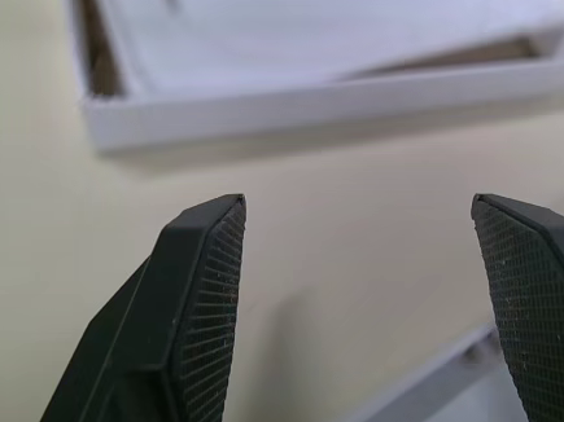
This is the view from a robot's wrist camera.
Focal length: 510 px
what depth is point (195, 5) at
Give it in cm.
18
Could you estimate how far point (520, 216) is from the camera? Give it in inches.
3
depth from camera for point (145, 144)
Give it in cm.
16
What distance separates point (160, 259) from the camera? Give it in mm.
72
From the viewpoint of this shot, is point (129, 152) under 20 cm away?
Yes.
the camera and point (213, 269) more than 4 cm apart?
Yes.
